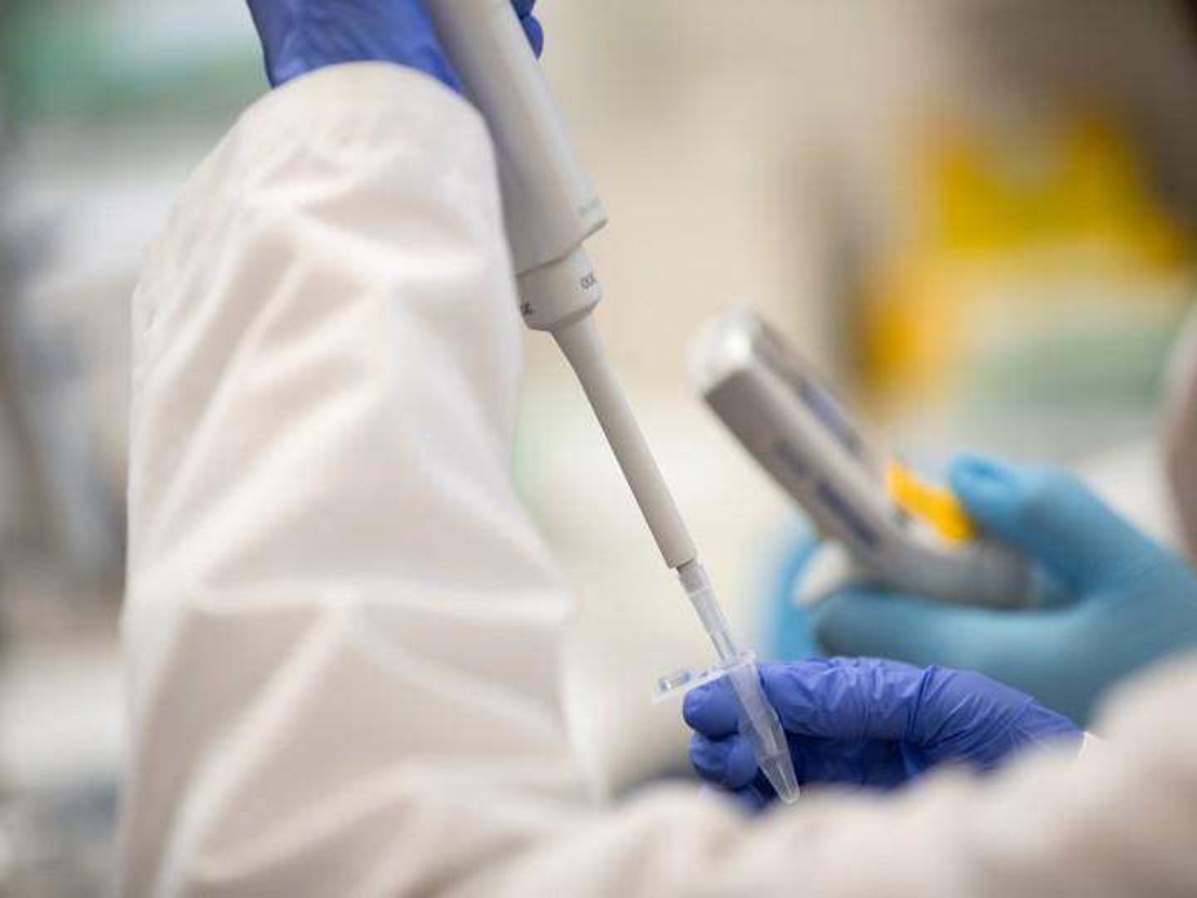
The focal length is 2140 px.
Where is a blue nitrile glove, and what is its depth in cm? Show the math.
Position in the image: (870, 725)
Endpoints: (694, 729), (1066, 719)
Apparent size = √((1066 − 694)² + (729 − 719)²) = 372 px
Physical size ≈ 9.8 cm
Distance from the camera = focal length × physical size / apparent size = 2140 × 9.8 / 372 = 56.4 cm
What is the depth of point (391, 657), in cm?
43.2
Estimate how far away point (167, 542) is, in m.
0.454
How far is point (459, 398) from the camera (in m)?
0.460
